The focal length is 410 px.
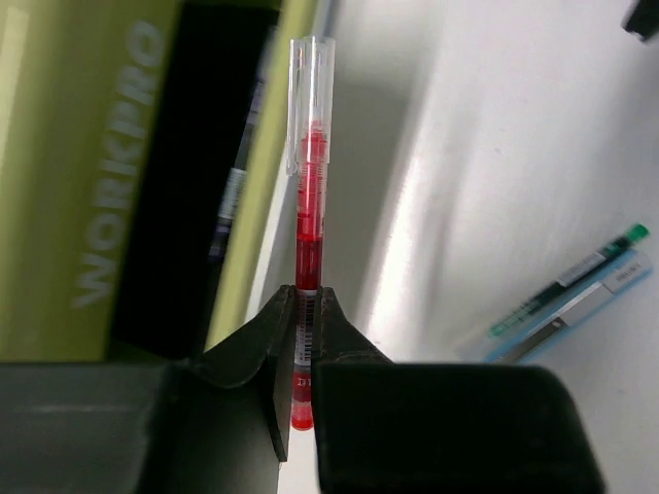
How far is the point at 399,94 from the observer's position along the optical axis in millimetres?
297

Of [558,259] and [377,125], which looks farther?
[377,125]

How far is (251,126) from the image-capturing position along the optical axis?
23.9cm

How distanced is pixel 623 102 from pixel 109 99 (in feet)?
0.964

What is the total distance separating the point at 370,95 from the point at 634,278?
0.215 meters

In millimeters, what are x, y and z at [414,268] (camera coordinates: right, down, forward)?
(67, 12, 294)

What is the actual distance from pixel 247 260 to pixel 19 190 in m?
0.089

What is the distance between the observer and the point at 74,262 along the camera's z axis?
0.172 meters

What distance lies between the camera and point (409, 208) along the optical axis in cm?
29.5

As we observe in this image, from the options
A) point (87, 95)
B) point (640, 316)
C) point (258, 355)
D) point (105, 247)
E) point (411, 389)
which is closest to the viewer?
point (411, 389)

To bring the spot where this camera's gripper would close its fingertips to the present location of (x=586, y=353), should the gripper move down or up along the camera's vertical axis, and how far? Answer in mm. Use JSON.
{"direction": "down", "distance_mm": 50}

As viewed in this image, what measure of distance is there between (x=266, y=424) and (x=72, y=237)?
0.143 meters

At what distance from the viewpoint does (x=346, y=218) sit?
1.017 ft

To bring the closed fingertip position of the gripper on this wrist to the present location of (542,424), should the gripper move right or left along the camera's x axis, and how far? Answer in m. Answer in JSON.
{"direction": "right", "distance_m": 0.022}

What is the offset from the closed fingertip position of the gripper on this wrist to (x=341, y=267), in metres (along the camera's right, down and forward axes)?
(0.020, -0.004, 0.162)

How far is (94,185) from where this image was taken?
17.1 cm

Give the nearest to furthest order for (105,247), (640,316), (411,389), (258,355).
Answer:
(411,389) → (258,355) → (105,247) → (640,316)

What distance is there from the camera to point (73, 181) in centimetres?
16.2

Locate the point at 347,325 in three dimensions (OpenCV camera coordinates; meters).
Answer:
(0.007, 0.019, 0.103)

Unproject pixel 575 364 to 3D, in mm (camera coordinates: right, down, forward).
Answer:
(166, 75, 262)

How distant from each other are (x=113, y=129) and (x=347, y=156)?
0.177 m

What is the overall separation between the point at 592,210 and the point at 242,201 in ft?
0.735

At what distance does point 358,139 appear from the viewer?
12.08 inches

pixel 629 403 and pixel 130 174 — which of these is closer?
pixel 130 174

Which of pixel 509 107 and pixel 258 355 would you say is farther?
pixel 509 107

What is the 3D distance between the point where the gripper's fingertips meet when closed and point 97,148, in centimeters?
10.8

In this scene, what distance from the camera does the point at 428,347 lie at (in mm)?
291
